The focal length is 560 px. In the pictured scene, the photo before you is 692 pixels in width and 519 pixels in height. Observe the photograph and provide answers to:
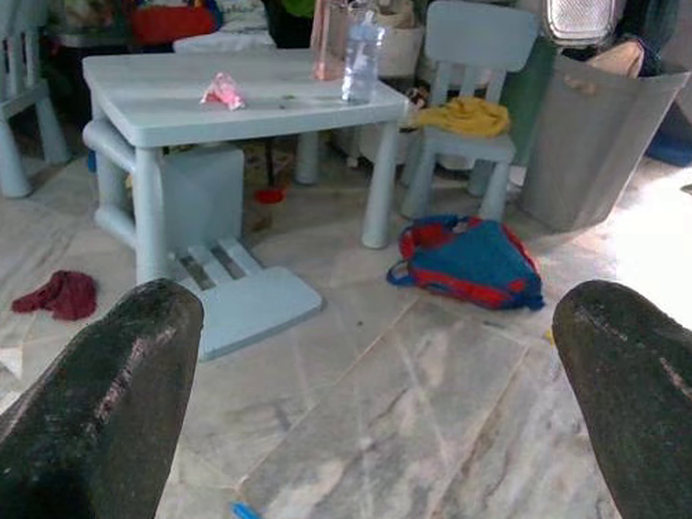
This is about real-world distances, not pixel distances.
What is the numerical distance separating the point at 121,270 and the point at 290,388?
1.885ft

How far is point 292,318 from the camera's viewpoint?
4.292 feet

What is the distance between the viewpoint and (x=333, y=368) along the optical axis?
4.032 feet

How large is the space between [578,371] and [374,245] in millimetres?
1522

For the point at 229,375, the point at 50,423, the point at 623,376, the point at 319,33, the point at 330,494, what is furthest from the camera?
the point at 319,33

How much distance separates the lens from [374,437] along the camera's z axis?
1.097 meters

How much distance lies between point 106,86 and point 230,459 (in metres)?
0.863

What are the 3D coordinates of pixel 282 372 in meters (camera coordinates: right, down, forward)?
(-0.138, 0.244, 1.199)

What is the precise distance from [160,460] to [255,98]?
4.293 feet

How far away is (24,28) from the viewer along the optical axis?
1529mm

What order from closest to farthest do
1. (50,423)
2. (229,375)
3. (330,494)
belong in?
(50,423)
(330,494)
(229,375)

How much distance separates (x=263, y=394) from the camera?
3.752 ft

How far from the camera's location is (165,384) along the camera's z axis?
0.265 feet

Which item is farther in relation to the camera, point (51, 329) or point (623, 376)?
point (51, 329)

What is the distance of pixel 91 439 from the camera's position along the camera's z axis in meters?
0.059

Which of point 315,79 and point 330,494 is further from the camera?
point 315,79

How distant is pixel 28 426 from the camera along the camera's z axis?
0.194 ft

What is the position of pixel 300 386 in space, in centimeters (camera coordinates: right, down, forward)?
(-9.7, 26.9, 117.7)

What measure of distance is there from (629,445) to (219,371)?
116.3cm

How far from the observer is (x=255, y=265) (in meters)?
1.443

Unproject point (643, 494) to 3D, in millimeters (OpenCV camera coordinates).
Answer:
(41, 32, 76)

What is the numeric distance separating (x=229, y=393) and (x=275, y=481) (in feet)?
0.731

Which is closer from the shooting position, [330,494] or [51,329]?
[330,494]
